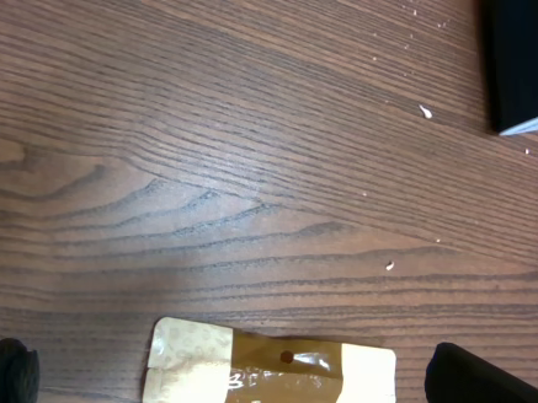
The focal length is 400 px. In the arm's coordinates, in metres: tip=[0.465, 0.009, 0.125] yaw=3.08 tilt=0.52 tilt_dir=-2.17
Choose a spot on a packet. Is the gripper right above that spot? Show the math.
Packet: pixel (240, 387)
Spot straight below the gripper: (152, 280)
Gap right in the picture ≈ 0.045 m
Gap up in the picture ≈ -0.056 m
Picture right, in the arm's axes = (cos(yaw), sin(yaw)) = (cos(3.08), sin(3.08)) = (-0.998, 0.062)
Picture up, in the arm's axes = (-sin(yaw), cos(yaw)) = (-0.062, -0.998)
Move = gap right · picture right + gap up · picture up = 0.045 · (-0.998, 0.062) + (-0.056) · (-0.062, -0.998) = (-0.041, 0.059) m
Target = tip + move = (0.465, 0.009) + (-0.041, 0.059) = (0.424, 0.068) m
Length of the move = √((-0.041)² + 0.059²) = 0.072 m
Lined up (within 0.02 m)? 0.072 ≥ 0.02, so no
